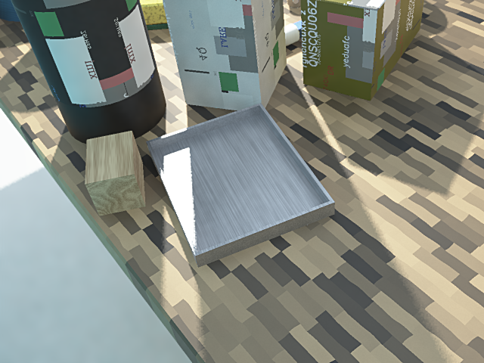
How far off is pixel 97,29 from whoever took this picture? I need it in centimeters. Return JSON.
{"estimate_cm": 36.8}
Where along the depth axis is the block at 114,173, counting from the camera? I need it in centimeters. Return JSON.
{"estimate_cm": 36.3}
Find the depth of the tray at 237,183. I need it in centimeters. Return JSON.
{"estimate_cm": 38.6}
Compare pixel 421,2 with pixel 272,330: which one is closer to the camera? Return JSON.
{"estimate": "pixel 272,330"}
